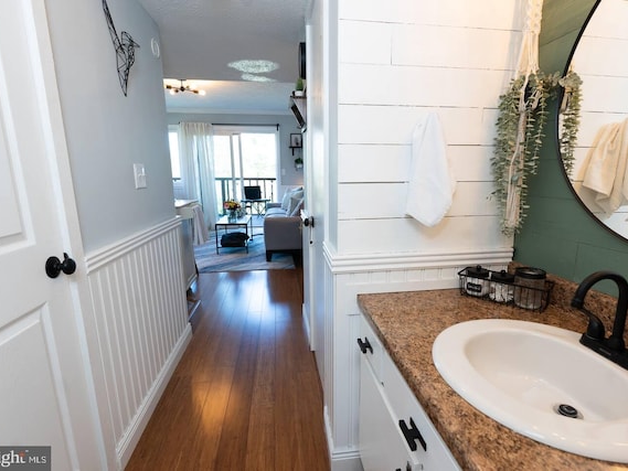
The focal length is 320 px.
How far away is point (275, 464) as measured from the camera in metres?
1.42

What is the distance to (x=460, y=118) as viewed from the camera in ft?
3.48

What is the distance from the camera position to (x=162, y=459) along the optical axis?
4.80ft

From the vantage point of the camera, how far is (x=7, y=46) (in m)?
0.90

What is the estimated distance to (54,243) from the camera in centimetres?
107

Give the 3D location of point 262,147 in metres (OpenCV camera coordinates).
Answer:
(-1.13, -1.95, 7.02)

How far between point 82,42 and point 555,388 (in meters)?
1.92

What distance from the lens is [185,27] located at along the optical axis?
2.08 m

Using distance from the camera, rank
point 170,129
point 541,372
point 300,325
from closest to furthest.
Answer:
1. point 541,372
2. point 300,325
3. point 170,129

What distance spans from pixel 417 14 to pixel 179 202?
312cm

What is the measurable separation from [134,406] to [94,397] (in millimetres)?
387

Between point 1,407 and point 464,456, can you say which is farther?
point 1,407

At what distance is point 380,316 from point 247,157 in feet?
21.7

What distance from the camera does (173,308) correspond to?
85.9 inches

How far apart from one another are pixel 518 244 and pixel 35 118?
66.0 inches

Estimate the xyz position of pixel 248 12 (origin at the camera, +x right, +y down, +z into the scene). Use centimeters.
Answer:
(-39, -134, 191)

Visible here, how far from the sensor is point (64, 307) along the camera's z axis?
43.7 inches

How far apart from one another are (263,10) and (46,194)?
1.57 metres

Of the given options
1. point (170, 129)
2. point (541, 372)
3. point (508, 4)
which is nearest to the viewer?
point (541, 372)

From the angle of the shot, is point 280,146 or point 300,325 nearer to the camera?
point 300,325

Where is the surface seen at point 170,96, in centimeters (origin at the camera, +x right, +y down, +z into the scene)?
(-244, -238, 551)

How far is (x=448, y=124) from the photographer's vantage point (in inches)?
41.8

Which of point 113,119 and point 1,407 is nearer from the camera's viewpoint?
point 1,407
